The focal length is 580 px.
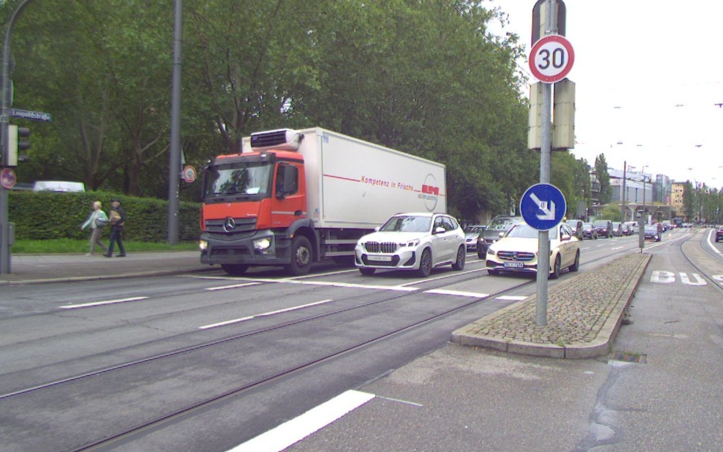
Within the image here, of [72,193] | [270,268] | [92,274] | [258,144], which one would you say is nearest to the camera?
[92,274]

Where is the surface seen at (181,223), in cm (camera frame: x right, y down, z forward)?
(-718, -8, 2384)

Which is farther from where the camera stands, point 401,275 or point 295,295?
point 401,275

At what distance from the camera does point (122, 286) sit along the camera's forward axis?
10688 mm

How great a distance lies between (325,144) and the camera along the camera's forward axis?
1600 centimetres

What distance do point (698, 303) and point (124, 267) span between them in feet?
41.0

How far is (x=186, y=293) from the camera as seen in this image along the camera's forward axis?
9.82 meters

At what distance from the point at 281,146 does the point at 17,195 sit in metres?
12.4

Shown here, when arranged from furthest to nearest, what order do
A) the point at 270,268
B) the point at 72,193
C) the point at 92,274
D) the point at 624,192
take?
the point at 72,193 > the point at 270,268 > the point at 92,274 > the point at 624,192

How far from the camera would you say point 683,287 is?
12169 mm

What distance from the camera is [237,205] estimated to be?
14416mm

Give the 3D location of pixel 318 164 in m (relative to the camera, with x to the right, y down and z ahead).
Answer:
(-1.14, -1.59, 15.65)

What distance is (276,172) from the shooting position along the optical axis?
14.5 metres

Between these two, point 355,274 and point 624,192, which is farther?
point 355,274

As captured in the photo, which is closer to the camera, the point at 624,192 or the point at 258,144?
the point at 624,192

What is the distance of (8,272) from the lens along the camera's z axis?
12492mm

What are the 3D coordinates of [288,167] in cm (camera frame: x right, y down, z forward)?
(-177, -139, 1439)

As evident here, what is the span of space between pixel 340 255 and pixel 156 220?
7.97 metres

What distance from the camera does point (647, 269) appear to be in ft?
53.1

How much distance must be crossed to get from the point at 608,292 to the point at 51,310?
8911mm

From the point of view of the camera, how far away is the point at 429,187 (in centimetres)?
2215

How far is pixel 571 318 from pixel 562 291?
9.02ft

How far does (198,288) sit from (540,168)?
62976 millimetres
